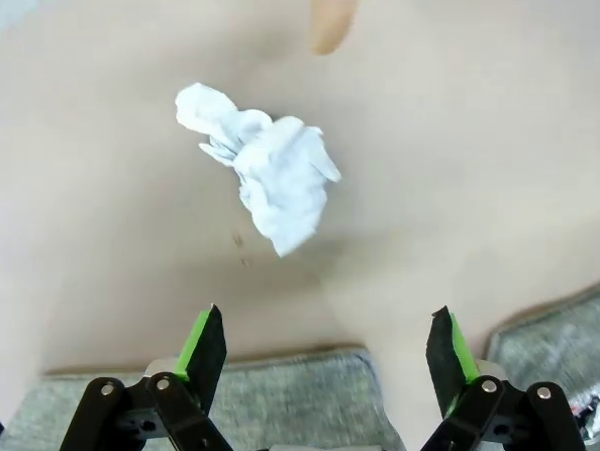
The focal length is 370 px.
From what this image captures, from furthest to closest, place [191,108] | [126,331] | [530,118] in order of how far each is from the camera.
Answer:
[126,331] > [530,118] > [191,108]

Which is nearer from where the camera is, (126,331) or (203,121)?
(203,121)

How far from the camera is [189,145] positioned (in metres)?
0.186

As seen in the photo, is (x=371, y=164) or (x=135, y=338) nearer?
(x=371, y=164)

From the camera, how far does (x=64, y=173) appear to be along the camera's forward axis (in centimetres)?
18.6

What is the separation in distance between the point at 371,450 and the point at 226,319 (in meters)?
0.155

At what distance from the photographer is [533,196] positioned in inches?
8.00

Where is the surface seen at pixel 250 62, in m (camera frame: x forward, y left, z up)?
(0.175, 0.026, 0.084)

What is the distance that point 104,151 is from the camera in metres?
0.184

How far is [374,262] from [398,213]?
0.032 meters

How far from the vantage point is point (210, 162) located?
0.190 m

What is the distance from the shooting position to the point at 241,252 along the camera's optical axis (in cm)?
20.5

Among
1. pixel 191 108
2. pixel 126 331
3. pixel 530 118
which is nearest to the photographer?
pixel 191 108

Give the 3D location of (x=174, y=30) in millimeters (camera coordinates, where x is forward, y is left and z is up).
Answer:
(168, 67, 103)

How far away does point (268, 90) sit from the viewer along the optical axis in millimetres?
180

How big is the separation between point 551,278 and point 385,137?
165 mm

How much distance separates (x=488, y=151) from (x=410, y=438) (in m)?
0.231

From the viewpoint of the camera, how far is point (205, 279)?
8.23 inches

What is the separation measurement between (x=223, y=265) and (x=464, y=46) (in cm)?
18.7

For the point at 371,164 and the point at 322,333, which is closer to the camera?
the point at 371,164

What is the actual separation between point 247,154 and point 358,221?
7.7 centimetres

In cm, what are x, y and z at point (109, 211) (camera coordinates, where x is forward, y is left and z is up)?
(19.4, 11.1, 0.8)

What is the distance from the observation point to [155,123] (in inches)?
7.15
